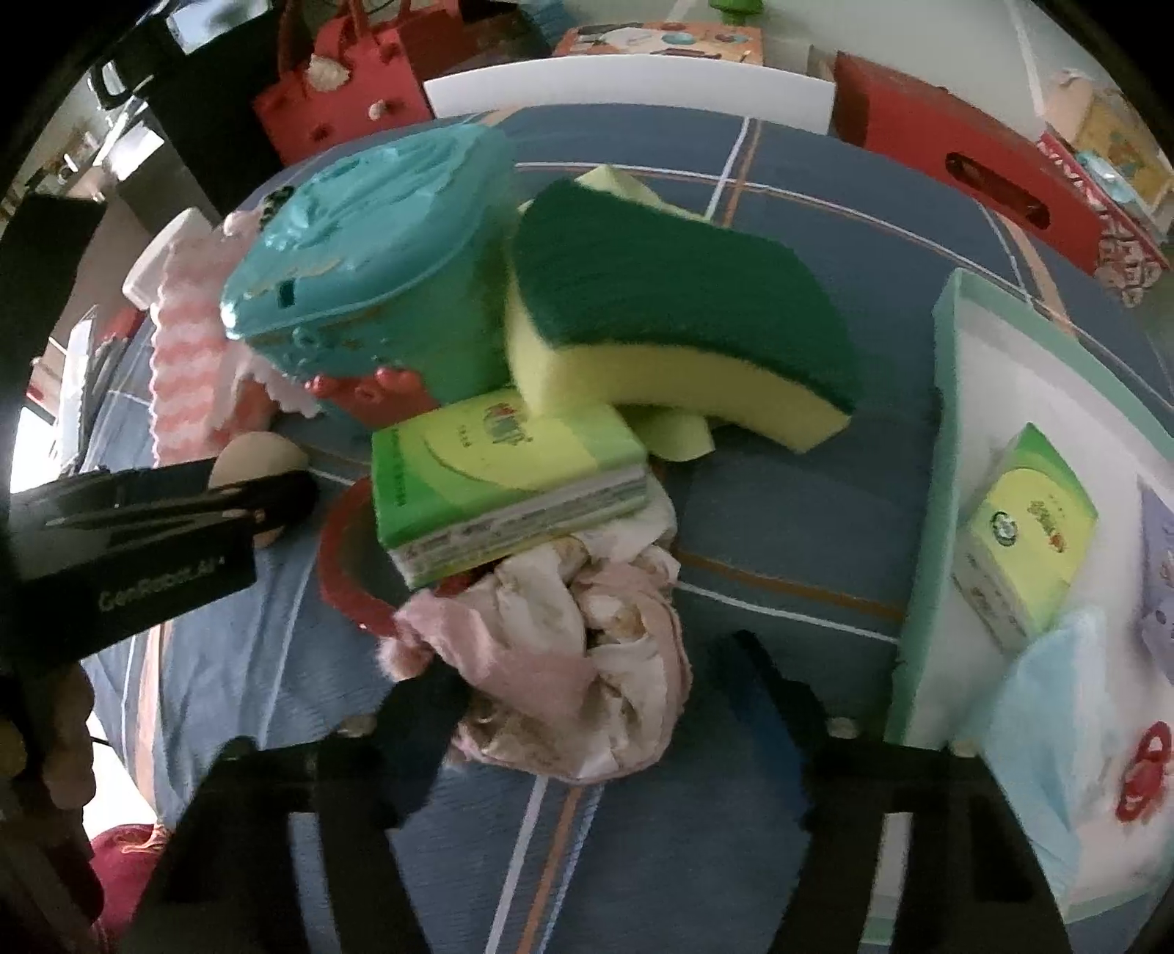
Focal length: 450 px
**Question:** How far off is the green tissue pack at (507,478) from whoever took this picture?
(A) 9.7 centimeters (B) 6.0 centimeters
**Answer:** A

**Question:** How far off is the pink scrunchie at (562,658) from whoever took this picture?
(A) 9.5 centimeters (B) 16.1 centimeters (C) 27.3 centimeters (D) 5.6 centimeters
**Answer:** A

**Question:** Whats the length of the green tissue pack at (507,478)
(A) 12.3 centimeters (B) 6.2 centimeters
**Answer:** B

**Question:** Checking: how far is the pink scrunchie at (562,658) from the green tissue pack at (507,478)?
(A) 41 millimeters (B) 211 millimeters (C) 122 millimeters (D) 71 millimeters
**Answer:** A

